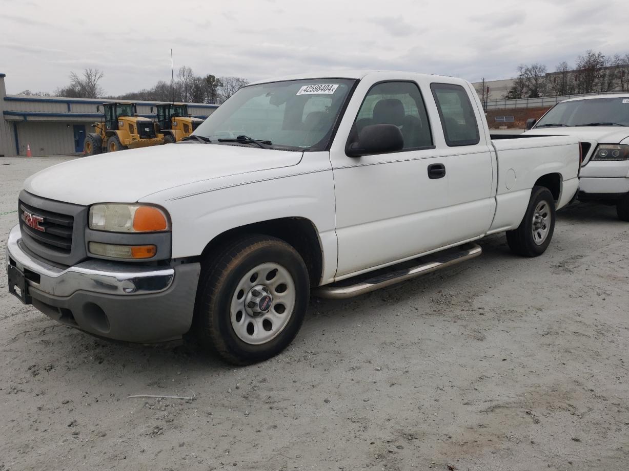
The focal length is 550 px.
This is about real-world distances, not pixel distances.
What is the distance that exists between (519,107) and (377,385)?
63984 mm

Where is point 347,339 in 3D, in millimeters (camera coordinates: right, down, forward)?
(243, 769, 4043)

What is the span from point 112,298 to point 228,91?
2615 inches

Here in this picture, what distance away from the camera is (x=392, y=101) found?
4408 mm

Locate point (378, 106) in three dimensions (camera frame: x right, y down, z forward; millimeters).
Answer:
(500, -1011, 4266)

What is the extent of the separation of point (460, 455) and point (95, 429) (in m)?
1.88

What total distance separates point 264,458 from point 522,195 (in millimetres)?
4123

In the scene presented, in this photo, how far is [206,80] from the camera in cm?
7384

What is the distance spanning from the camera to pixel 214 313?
10.6 feet

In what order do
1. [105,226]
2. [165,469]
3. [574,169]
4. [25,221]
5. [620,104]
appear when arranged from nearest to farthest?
[165,469], [105,226], [25,221], [574,169], [620,104]

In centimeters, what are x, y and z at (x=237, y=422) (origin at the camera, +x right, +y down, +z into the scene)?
(-42, 101, 294)

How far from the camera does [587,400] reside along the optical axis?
3.14m

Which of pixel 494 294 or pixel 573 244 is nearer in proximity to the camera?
pixel 494 294

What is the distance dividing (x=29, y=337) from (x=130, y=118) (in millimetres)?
21561

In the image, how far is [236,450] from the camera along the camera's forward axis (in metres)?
2.69

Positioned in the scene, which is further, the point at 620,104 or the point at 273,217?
the point at 620,104

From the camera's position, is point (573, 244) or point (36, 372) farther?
point (573, 244)

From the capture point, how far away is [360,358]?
372cm

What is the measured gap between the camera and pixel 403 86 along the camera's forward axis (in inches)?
178

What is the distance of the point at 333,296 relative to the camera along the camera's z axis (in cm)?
395

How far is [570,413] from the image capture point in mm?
2980

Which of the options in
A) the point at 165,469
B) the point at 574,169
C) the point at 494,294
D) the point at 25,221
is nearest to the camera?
the point at 165,469

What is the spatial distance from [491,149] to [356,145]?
1923 mm
